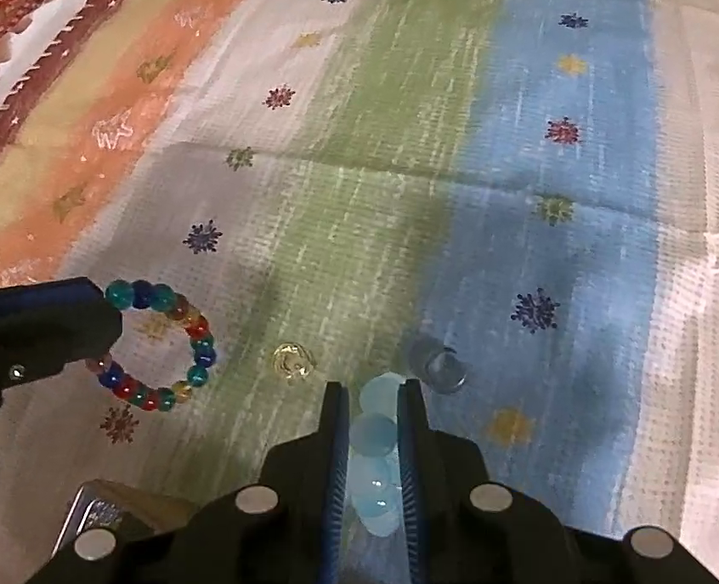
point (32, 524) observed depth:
231 mm
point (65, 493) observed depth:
238 mm
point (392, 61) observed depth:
337 mm
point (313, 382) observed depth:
253 mm
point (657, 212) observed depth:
251 mm
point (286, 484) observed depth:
88 mm
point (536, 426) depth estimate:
220 mm
